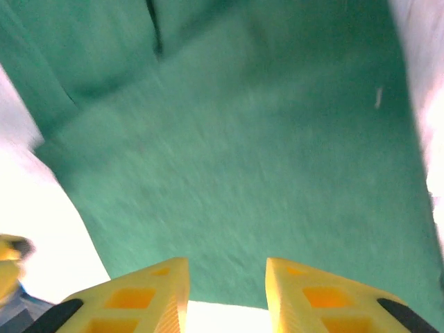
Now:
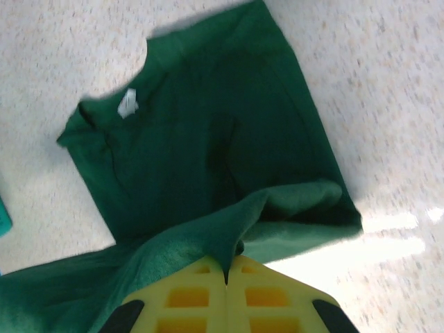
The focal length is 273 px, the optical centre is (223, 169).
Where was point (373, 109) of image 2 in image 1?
out of view
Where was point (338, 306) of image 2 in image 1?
on the gripper
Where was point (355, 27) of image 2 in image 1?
out of view
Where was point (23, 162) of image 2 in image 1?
out of view
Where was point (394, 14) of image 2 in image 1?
out of view
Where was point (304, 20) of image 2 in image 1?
out of view
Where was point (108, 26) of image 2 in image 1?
out of view
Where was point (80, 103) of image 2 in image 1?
out of view
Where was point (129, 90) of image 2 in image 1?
out of view
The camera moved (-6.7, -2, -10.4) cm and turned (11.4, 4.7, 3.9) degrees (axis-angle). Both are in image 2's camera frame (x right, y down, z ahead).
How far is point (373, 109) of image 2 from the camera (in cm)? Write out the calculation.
Same point in image 1: out of view, so can't triangulate
Depth by eye ≈ 22.4 cm
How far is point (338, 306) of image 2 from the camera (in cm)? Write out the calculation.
Same point in image 1: it moves with the camera, so can't triangulate
Depth by eye ≈ 6.1 cm
